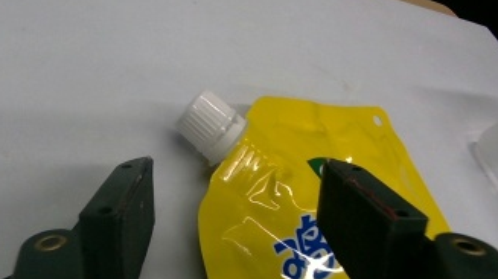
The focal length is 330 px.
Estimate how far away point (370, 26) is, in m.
0.288
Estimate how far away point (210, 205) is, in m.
0.112
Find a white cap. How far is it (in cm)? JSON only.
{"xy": [213, 122], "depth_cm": 12.1}
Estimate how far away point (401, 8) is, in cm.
35.3
